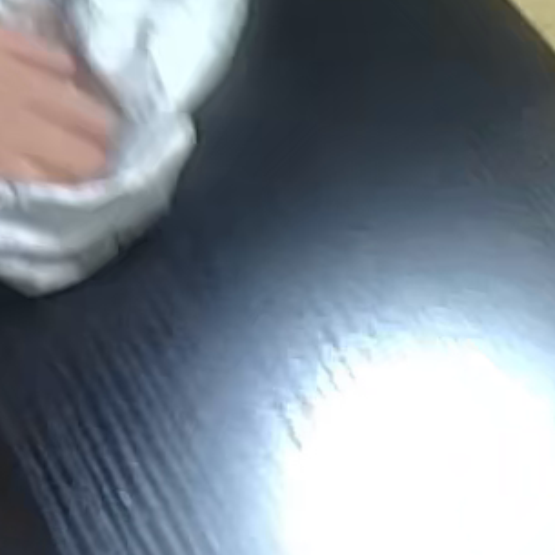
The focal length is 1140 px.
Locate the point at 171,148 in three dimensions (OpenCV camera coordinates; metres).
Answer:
(-0.030, -0.037, 0.320)

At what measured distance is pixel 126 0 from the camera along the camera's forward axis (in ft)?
1.146

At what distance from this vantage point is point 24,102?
33.5cm

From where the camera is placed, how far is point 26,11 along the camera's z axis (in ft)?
1.199

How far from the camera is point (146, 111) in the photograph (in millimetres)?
319

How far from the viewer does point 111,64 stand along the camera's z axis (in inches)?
13.72

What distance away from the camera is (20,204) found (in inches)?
11.88

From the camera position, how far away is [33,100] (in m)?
0.337

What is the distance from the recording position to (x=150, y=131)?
0.314m

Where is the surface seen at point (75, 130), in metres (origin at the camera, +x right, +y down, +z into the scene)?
(-0.060, -0.044, 0.335)

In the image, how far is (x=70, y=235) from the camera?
0.309 metres
